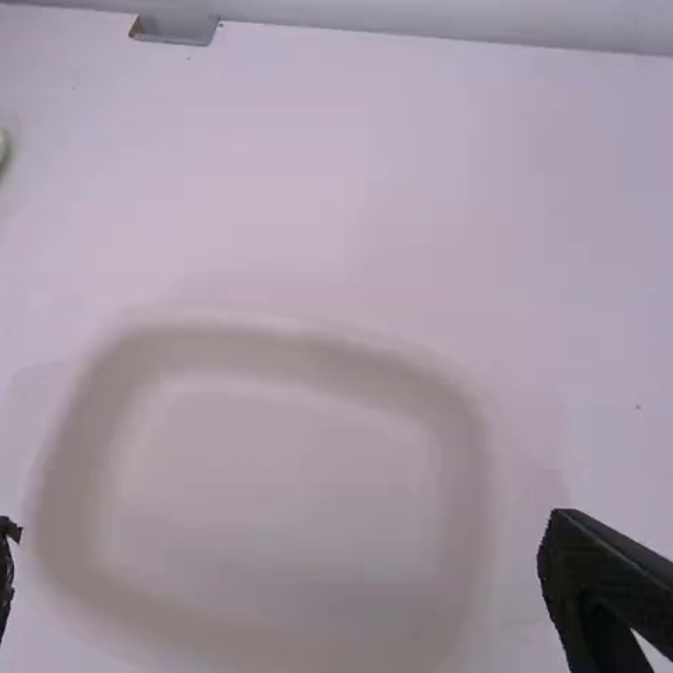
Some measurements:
To center on the small grey bracket at column 173, row 27, the arm must translate left.
Measured along the approach axis, the fingertips are short of the small grey bracket at column 173, row 27 by 42.5 centimetres.
For pointing at the small grey bracket at column 173, row 27, the required shift in the wrist image is up.
